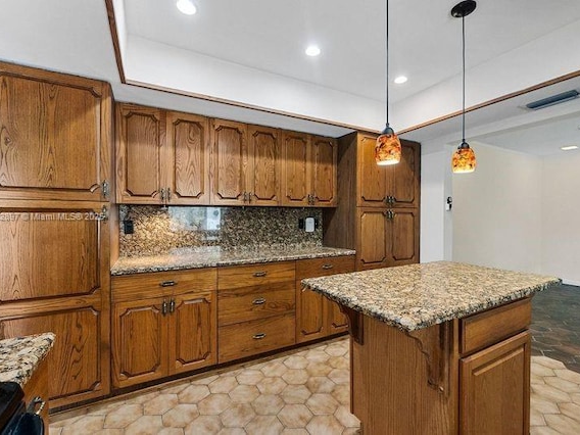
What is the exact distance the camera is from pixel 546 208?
556 centimetres

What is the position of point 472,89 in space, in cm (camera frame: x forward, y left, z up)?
(250, -159, 111)

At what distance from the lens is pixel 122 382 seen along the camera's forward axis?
2.15 m

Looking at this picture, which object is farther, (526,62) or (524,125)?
(524,125)

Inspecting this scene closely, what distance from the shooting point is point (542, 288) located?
1.48 m

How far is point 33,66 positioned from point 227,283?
1.94m

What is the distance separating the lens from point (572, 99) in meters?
2.23

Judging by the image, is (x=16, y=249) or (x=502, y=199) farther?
(x=502, y=199)

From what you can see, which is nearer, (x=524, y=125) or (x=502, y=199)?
(x=524, y=125)

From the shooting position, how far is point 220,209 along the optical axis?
3.09 m

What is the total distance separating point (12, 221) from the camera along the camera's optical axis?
186 centimetres

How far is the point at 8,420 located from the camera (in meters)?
0.65

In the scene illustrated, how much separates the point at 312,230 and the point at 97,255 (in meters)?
2.23

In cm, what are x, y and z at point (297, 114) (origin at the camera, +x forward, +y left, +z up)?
(276, -8, 96)

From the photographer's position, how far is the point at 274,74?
2.65m

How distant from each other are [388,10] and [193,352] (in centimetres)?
282

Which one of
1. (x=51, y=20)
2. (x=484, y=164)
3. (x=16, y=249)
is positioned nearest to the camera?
(x=51, y=20)

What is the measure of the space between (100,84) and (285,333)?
2468 millimetres

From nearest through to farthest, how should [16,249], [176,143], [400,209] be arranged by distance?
[16,249] → [176,143] → [400,209]

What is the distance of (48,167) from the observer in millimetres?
1939

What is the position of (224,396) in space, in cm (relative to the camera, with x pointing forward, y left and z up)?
(216, 48, -131)

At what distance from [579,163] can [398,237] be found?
437 centimetres

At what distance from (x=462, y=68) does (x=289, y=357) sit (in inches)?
119
